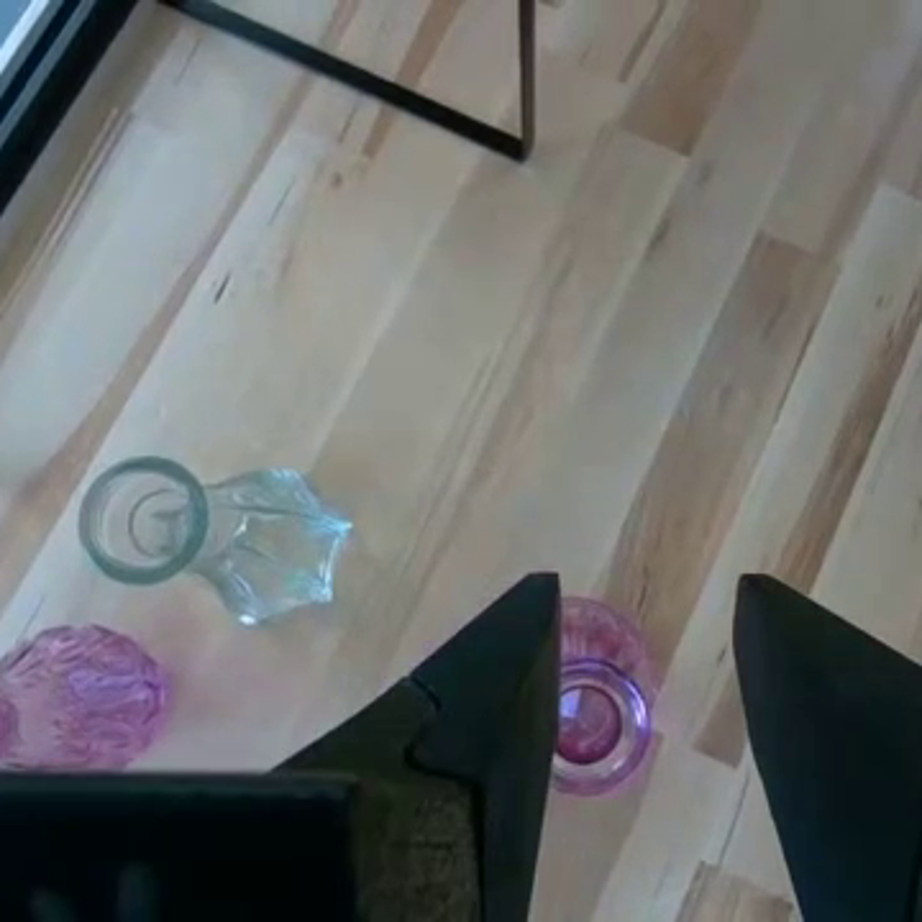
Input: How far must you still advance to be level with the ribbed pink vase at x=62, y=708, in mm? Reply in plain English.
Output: Along where the gripper points, the separation between its tips and the ribbed pink vase at x=62, y=708 is 143 mm.
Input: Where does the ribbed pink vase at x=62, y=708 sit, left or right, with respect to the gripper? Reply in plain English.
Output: Horizontally, the ribbed pink vase at x=62, y=708 is offset from the gripper to the left.
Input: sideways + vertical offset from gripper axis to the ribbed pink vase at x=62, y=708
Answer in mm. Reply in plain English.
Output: To center the ribbed pink vase at x=62, y=708 on the tool axis, the gripper moves 192 mm left and 121 mm down.
